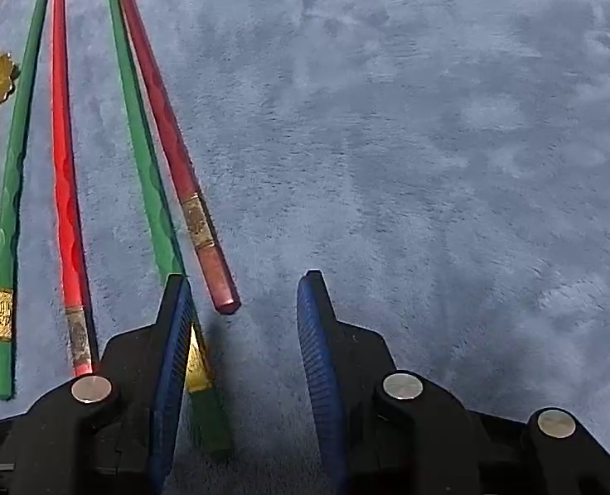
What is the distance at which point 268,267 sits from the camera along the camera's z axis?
15.9 cm

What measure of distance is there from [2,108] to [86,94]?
1.78 inches

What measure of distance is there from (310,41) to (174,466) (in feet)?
0.517

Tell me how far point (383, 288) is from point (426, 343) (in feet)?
0.069

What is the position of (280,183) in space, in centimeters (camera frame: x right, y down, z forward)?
(-0.8, -2.1, 16.8)

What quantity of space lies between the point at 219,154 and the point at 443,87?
0.084 meters

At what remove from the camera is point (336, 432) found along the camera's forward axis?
0.079m

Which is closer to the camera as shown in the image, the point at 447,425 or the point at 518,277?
the point at 447,425

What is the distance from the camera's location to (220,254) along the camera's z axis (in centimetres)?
16.0

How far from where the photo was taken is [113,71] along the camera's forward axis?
0.195 metres

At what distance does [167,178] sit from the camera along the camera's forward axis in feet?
0.571

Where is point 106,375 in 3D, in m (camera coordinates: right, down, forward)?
(-0.035, 0.024, 0.087)

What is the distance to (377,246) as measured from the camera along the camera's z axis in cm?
15.7

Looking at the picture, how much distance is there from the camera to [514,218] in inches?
6.08

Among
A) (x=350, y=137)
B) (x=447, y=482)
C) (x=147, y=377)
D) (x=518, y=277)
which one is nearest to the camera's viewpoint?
(x=447, y=482)

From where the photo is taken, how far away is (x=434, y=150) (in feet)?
0.543

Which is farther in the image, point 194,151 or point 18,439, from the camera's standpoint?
point 194,151

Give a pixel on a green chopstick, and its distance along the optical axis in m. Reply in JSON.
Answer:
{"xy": [149, 170], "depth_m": 0.173}
